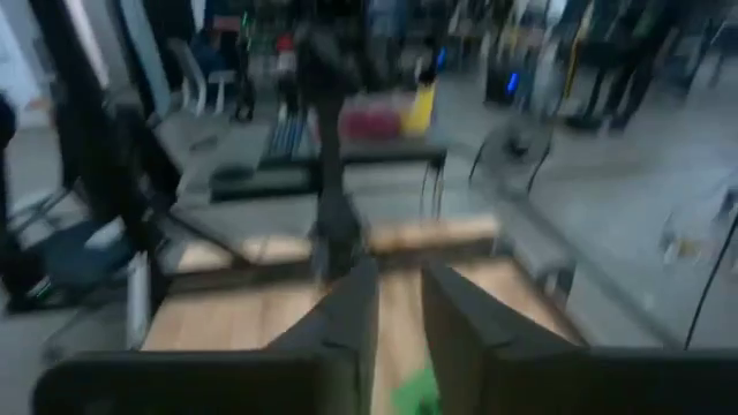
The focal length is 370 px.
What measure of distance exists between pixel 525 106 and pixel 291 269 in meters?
4.724

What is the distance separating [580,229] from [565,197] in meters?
0.485

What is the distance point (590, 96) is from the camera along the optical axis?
14.631 feet

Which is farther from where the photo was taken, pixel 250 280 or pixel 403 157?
pixel 403 157

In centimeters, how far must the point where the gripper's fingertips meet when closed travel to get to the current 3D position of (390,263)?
69.6

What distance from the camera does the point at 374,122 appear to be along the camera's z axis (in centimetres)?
108.9

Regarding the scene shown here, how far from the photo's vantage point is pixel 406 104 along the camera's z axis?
3.582 ft

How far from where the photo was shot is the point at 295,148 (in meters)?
1.184

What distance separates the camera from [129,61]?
188.71 inches

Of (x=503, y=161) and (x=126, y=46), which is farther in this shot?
(x=126, y=46)

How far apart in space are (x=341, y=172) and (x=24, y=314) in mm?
670

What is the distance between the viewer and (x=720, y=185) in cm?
288.5

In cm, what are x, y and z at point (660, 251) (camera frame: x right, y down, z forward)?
(175.5, 25.2, 219.8)

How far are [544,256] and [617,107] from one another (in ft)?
10.480

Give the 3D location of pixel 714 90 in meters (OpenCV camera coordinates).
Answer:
(4.867, -1.664, 5.154)

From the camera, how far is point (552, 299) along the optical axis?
69.3 centimetres

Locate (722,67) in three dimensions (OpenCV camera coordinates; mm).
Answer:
(4963, -1979, 5145)

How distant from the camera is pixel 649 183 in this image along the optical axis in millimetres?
2969

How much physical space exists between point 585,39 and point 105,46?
5772 millimetres

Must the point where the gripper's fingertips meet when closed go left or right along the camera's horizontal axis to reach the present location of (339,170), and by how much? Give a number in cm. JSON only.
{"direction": "left", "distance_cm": 6.1}

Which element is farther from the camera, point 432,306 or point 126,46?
point 126,46

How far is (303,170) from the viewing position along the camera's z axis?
1.110 m

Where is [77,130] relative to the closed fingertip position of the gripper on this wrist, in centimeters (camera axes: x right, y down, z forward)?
(-44.7, -13.8, 45.0)

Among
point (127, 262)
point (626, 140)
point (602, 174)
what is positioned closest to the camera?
point (127, 262)

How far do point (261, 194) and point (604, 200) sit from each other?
272.3cm

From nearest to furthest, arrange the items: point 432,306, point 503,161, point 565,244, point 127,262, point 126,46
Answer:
point 432,306
point 127,262
point 565,244
point 503,161
point 126,46

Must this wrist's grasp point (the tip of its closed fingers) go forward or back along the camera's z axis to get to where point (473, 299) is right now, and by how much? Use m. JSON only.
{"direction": "back", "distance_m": 0.032}
